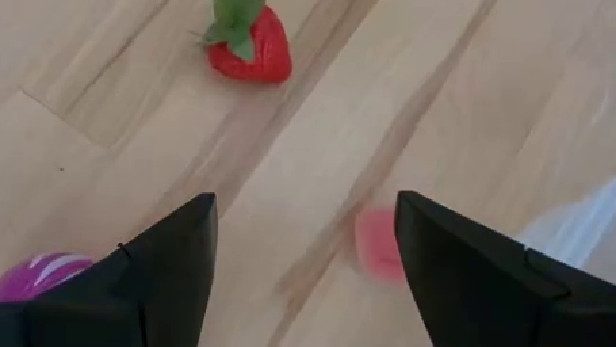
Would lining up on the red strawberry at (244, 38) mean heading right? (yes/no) no
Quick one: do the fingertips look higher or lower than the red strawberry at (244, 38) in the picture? lower
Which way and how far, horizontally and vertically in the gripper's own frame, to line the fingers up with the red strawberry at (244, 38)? left: 2 centimetres, then up: 3 centimetres
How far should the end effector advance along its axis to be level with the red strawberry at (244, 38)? 6 centimetres
